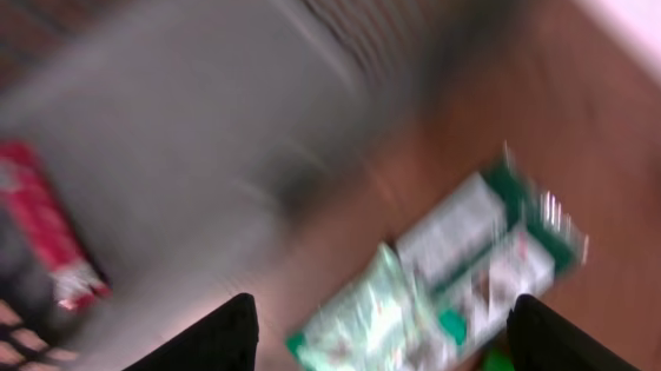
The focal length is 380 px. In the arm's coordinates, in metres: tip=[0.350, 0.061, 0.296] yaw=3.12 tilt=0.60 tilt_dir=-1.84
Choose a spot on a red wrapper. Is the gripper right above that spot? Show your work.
Red wrapper: pixel (30, 203)
Going straight down, the gripper lands at: (327, 249)
Error right in the picture ≈ -0.259 m
Error up in the picture ≈ 0.039 m
Picture right, in the arm's axes = (cos(yaw), sin(yaw)) = (cos(3.12), sin(3.12)) = (-1.000, 0.022)
Picture up, in the arm's axes = (-sin(yaw), cos(yaw)) = (-0.022, -1.000)
Move = error right · picture right + error up · picture up = -0.259 · (-1.000, 0.022) + 0.039 · (-0.022, -1.000) = (0.258, -0.045) m
Goal = tip + move = (0.350, 0.061) + (0.258, -0.045) = (0.608, 0.016) m
Length of the move = √(0.258² + (-0.045)²) = 0.262 m
Lined up (within 0.02 m)? 0.262 ≥ 0.02, so no
